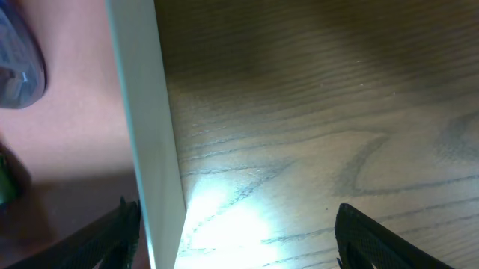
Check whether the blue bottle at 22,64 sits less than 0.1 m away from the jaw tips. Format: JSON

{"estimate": false}

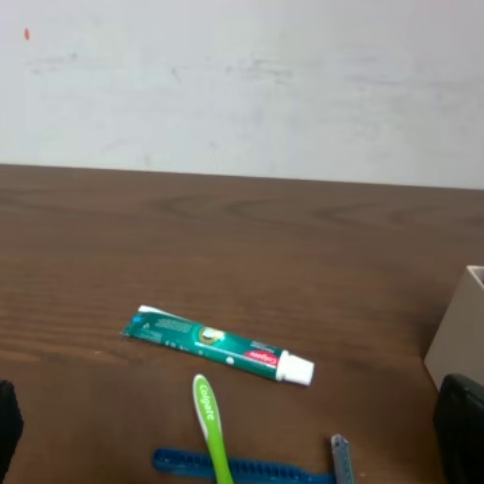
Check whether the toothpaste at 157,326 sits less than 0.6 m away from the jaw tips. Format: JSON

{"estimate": true}

